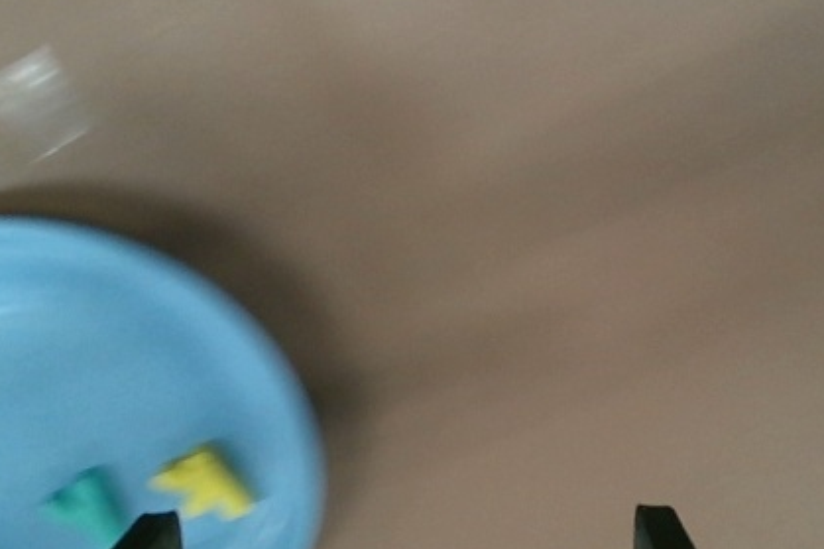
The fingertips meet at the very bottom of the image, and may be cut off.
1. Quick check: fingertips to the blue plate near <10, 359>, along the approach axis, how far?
11.2 cm
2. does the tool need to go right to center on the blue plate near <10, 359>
No
